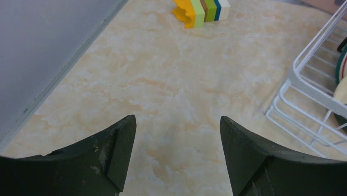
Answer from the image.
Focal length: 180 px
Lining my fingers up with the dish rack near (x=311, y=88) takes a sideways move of 11.8 cm to the right.
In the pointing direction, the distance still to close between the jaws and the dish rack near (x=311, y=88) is 2.4 cm.
